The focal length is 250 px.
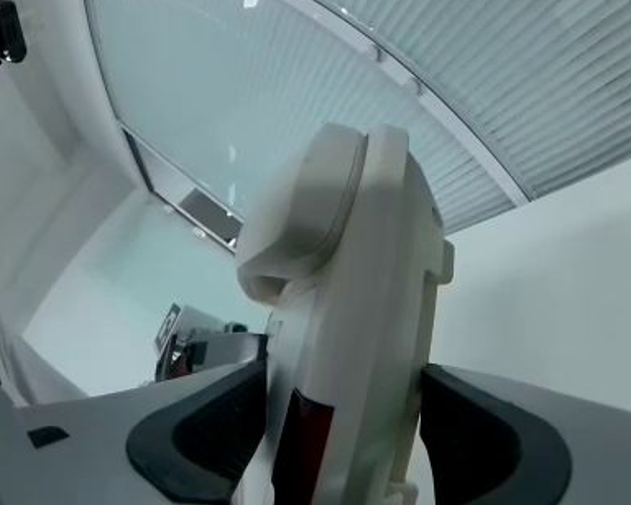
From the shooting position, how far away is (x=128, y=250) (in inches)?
68.28

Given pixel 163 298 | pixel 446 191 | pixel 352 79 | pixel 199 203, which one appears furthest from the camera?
pixel 199 203

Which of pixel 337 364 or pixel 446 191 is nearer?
pixel 337 364

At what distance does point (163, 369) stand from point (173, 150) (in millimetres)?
1154

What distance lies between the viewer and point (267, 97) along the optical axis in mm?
567

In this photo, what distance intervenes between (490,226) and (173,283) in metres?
2.03

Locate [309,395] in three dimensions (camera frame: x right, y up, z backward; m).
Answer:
(-0.003, -0.048, -0.077)

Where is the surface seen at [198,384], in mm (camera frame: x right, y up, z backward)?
(-43, -48, -82)

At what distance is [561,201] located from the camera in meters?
0.30

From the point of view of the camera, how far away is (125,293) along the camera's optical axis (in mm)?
1657

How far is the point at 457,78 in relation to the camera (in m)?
0.33

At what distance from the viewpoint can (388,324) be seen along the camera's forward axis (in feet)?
0.25

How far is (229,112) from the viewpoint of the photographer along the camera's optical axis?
67.8cm

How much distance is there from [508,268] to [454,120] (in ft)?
0.94

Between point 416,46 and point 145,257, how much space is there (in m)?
2.13

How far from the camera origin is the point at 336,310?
0.262 ft

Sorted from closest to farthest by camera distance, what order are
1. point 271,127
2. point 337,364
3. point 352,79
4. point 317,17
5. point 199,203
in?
1. point 337,364
2. point 317,17
3. point 352,79
4. point 271,127
5. point 199,203

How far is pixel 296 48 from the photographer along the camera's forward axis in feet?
1.39

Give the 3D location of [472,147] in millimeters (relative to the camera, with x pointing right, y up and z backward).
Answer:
(299, 202, -396)

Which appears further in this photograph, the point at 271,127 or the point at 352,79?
the point at 271,127

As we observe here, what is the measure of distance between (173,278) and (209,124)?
4.736ft

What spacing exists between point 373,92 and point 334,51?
113mm
